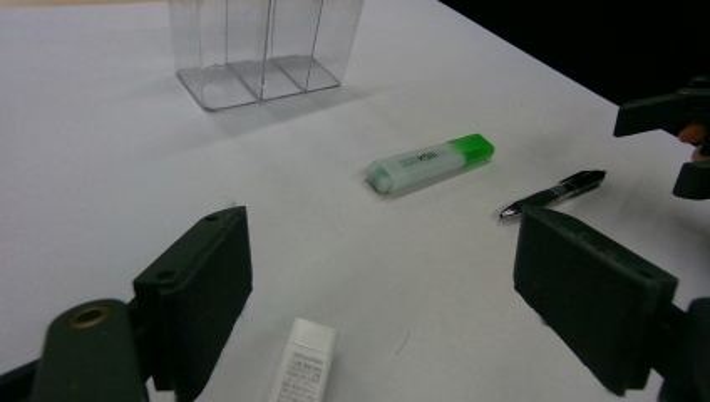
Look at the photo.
- Any idea how wide the highlighter at x=397, y=171 is? Give it in centimeters.
- 2.3cm
- Could you check which is nearer to the camera, the organiser at x=262, y=49 or the pen at x=583, y=181?
- The organiser
- Compute the depth of the highlighter at x=397, y=171 in camera coordinates. Give it in centimeters.
- 24.2cm
